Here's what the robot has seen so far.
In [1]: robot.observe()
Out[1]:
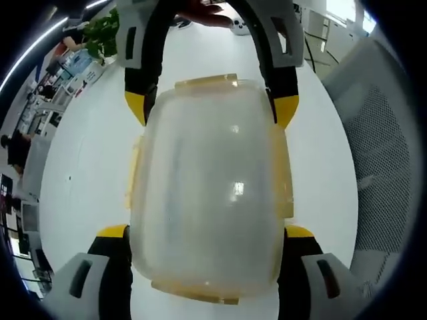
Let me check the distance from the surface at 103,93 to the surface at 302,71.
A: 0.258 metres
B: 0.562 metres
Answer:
B: 0.562 metres
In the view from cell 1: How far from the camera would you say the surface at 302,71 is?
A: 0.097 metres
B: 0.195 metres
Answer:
B: 0.195 metres
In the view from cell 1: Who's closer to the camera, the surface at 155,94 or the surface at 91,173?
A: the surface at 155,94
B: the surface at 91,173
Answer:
A: the surface at 155,94
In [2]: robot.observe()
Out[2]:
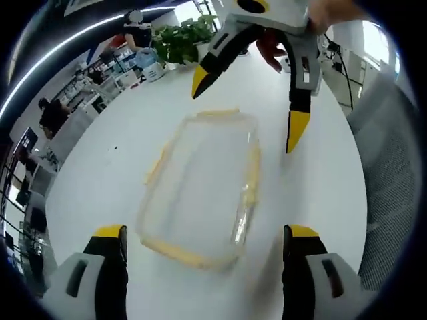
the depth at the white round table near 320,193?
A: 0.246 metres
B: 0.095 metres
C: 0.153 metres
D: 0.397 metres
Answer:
C: 0.153 metres
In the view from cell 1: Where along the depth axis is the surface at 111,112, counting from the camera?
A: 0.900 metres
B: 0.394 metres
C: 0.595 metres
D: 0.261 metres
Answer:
D: 0.261 metres
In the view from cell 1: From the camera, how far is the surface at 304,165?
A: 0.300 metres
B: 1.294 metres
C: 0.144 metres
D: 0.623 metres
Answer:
C: 0.144 metres
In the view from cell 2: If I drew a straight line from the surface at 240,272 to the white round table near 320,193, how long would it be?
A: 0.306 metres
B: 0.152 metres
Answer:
B: 0.152 metres
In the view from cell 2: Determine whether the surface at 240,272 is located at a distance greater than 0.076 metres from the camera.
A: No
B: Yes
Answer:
B: Yes
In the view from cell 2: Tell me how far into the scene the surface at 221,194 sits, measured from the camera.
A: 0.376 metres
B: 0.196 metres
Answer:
B: 0.196 metres
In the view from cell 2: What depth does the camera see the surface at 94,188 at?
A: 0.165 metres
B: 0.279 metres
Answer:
B: 0.279 metres
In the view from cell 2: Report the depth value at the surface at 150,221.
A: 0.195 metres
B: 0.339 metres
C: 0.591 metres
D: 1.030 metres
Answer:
A: 0.195 metres
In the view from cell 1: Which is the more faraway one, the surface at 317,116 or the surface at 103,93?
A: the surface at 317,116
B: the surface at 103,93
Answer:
B: the surface at 103,93
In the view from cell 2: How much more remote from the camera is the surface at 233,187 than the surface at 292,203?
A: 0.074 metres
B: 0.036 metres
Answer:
B: 0.036 metres
